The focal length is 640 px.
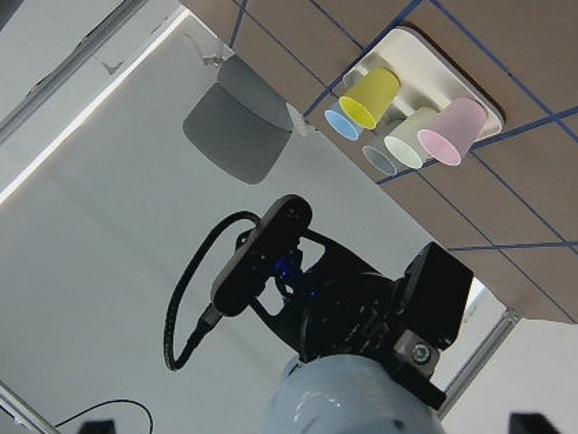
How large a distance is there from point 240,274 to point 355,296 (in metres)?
0.07

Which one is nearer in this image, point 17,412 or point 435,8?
point 435,8

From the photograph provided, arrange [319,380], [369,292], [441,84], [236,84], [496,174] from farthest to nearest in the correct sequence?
[236,84]
[496,174]
[441,84]
[369,292]
[319,380]

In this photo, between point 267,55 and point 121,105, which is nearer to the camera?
point 267,55

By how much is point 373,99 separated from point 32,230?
2.00m

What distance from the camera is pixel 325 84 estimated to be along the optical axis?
4.255 feet

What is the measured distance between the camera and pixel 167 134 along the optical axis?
8.999ft

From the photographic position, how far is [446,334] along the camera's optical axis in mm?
301

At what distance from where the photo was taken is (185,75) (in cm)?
276.2

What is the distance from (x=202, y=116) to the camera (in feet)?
8.52

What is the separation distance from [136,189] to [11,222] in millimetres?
528

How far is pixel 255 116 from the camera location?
2.60 metres

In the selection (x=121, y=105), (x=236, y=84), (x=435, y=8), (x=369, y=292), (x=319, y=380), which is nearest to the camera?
(x=319, y=380)

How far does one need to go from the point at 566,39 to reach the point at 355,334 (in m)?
0.54

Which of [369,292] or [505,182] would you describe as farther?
[505,182]

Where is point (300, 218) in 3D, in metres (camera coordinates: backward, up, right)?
(-0.404, -0.001, 0.007)

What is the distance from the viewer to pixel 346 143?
148.9 cm

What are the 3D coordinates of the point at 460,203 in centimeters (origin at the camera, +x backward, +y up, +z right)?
(-129.9, 2.8, 34.3)

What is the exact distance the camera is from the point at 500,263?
1.41 m

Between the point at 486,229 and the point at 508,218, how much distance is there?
0.375ft

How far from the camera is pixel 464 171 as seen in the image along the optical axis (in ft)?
3.86

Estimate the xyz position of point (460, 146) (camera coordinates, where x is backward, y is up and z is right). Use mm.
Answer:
(-939, 102, 248)

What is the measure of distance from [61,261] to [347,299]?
2480mm
